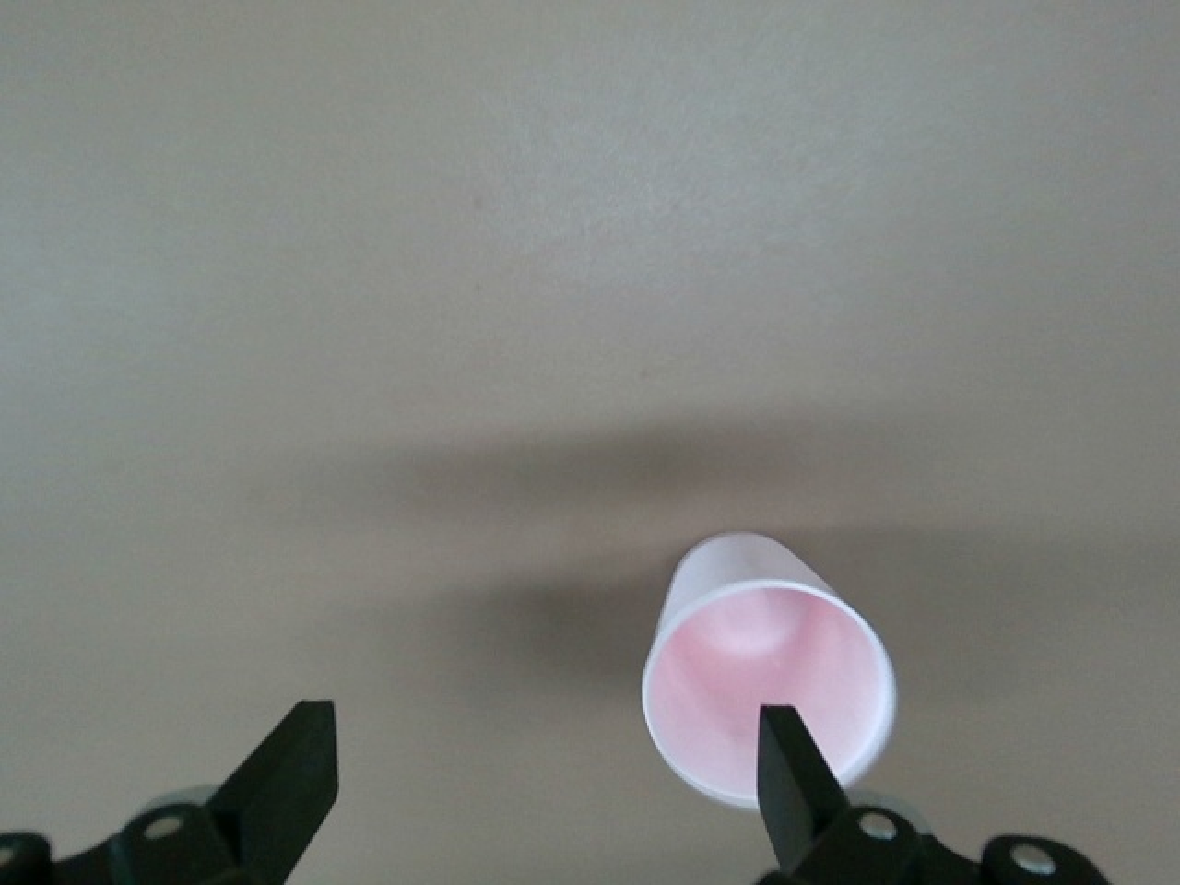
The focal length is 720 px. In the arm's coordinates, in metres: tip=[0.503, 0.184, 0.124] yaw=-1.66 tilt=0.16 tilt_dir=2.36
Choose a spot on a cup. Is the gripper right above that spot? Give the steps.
Cup: at (751, 631)
Where the gripper would land: (601, 541)
Gap right in the image ≈ 0.058 m
Gap up in the image ≈ -0.032 m
Image right, in the arm's axes = (cos(yaw), sin(yaw)) = (cos(-1.66), sin(-1.66)) = (-0.089, -0.996)
Image up, in the arm's axes = (-sin(yaw), cos(yaw)) = (0.996, -0.089)
Move = gap right × image right + gap up × image up = 0.058 × (-0.089, -0.996) + (-0.032) × (0.996, -0.089) = (-0.037, -0.055) m
New position = tip + move = (0.503, 0.184) + (-0.037, -0.055) = (0.466, 0.129) m
Length of the move = √((-0.037)² + (-0.055)²) = 0.066 m
Lined up (within 0.02 m)? 0.066 ≥ 0.02, so no
